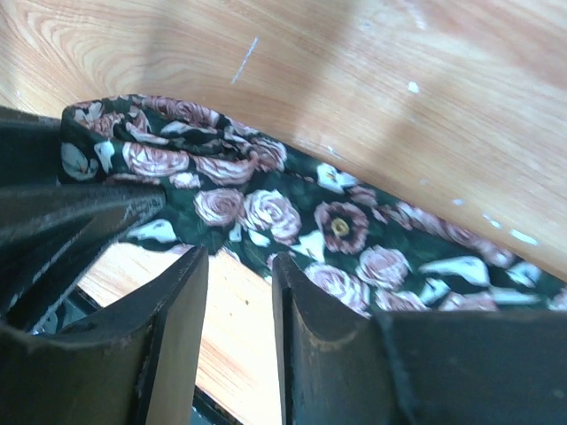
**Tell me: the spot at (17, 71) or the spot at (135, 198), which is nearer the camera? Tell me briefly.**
the spot at (135, 198)

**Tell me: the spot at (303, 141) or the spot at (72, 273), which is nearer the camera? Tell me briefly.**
That would be the spot at (72, 273).

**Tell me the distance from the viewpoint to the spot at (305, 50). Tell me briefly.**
Roughly 0.154 meters.

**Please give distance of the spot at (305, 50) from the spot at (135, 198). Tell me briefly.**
0.089 meters or so.

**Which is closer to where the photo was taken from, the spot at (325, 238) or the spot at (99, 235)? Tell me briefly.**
Going with the spot at (99, 235).

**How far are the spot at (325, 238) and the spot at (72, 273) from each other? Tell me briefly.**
That's roughly 0.105 meters.

